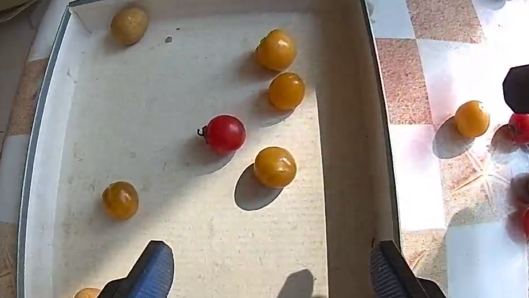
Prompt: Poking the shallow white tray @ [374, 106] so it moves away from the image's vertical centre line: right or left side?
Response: Left

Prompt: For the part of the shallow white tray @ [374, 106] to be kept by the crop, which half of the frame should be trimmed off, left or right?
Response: Left

